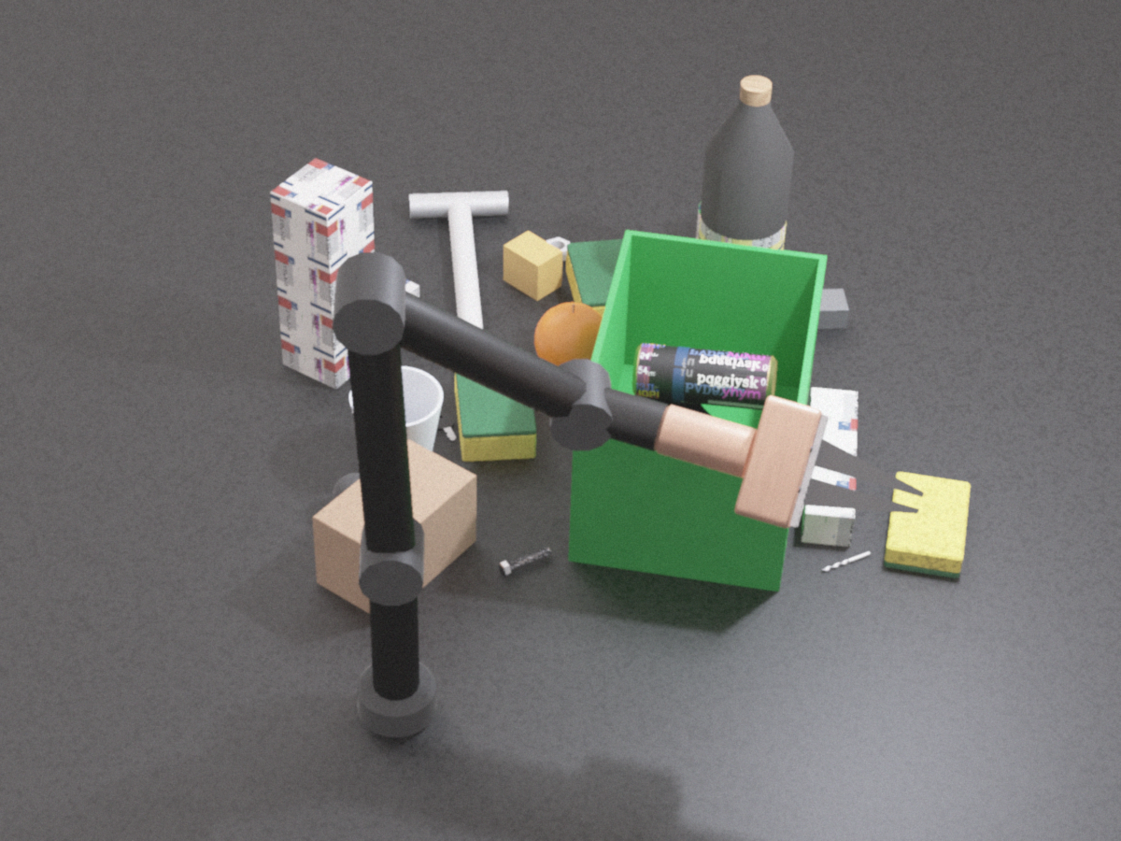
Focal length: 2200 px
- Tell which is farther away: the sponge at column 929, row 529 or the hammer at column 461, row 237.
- the hammer
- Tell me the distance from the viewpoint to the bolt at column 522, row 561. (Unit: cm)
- 206 centimetres
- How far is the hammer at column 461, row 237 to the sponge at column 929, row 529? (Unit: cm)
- 64 centimetres
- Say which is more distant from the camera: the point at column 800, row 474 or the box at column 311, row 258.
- the box at column 311, row 258
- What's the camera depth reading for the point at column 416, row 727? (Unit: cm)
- 190 centimetres
